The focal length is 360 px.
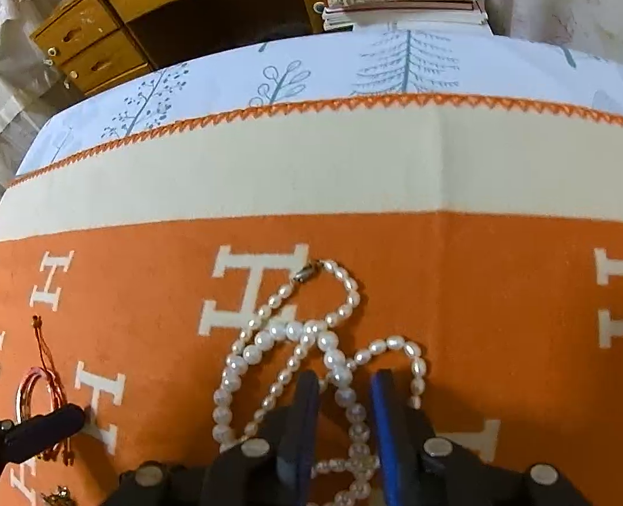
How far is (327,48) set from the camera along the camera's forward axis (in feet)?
0.72

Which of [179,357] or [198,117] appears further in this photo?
[198,117]

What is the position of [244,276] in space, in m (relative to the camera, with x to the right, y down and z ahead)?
(-0.030, 0.011, 0.158)

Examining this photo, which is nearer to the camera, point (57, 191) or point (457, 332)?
point (457, 332)

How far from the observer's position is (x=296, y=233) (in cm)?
16.0

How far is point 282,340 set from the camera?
14.0 cm

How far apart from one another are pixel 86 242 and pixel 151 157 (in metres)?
0.07

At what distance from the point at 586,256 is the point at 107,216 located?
272 mm

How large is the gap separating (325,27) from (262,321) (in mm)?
551

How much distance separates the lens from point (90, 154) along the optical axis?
0.25 metres

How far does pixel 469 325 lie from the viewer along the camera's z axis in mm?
123

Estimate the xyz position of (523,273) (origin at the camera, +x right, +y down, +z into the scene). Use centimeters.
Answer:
(8.5, 0.7, 12.4)

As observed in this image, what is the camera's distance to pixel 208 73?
0.806 ft

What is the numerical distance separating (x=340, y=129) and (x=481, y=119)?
0.246 ft

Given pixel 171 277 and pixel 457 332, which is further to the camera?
pixel 171 277

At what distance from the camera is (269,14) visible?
849mm

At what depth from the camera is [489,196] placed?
0.14 meters
